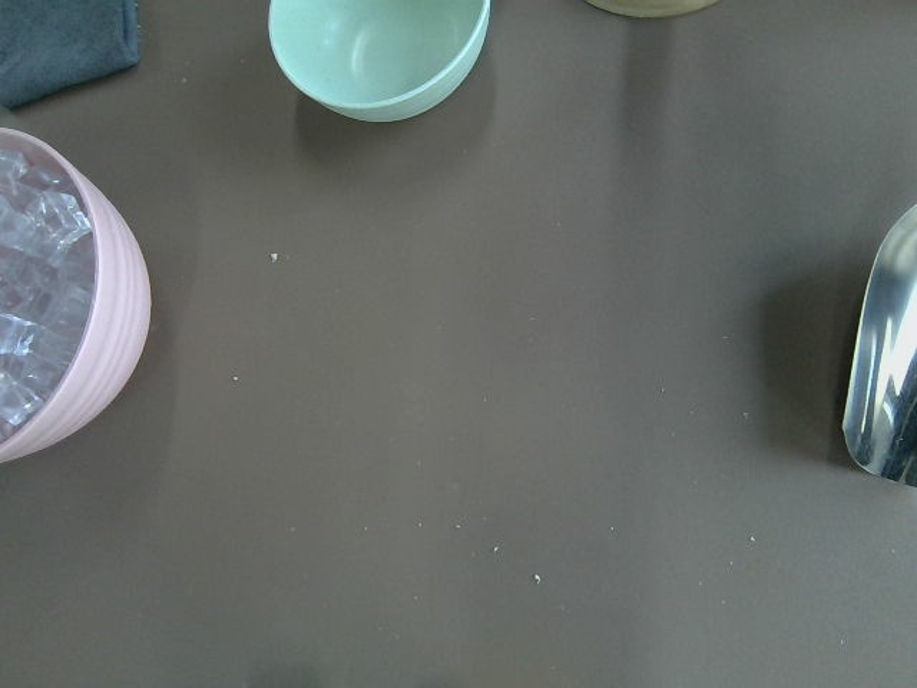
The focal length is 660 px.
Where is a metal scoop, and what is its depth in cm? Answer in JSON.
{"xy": [880, 414], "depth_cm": 32.4}
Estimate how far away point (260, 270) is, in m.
0.433
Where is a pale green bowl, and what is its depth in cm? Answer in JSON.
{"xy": [377, 60], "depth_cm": 42.8}
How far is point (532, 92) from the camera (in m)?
0.412
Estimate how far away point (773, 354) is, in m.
0.355
